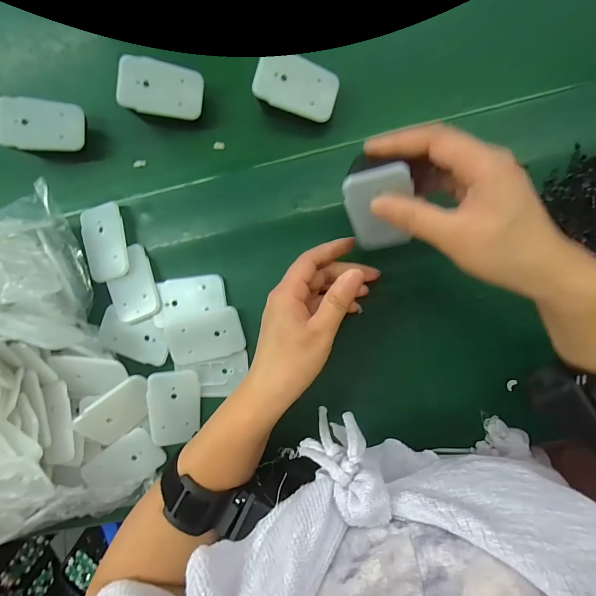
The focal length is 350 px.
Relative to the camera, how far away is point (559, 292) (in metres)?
0.200

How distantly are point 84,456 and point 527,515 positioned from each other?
332 millimetres

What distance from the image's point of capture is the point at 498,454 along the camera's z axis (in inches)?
11.67

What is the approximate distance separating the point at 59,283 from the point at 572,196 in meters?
0.432

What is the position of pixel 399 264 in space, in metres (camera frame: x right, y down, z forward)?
(0.094, -0.031, 0.319)

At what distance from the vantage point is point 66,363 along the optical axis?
0.973ft

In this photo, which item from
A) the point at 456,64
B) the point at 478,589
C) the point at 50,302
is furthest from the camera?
the point at 456,64

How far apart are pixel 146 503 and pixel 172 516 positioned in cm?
3.9

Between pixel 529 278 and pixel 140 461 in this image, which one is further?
pixel 140 461

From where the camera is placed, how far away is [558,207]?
29.0 centimetres

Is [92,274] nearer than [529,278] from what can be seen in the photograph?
No

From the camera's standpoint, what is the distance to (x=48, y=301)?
10.91 inches

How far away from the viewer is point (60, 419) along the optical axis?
0.972 feet

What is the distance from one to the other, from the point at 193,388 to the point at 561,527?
27.2cm

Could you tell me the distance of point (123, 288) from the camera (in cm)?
31.6

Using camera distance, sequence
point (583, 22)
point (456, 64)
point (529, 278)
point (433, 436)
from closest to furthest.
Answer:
point (529, 278), point (433, 436), point (583, 22), point (456, 64)

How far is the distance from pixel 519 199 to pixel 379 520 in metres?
0.188

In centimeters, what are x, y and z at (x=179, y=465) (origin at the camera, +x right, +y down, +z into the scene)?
(-8.8, 12.4, 25.6)

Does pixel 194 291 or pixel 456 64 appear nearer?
pixel 194 291

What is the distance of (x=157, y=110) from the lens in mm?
294

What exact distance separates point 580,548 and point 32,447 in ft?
1.167

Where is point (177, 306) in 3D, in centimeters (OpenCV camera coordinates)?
(-11.0, 0.8, 31.6)

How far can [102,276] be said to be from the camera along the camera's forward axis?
0.315 meters
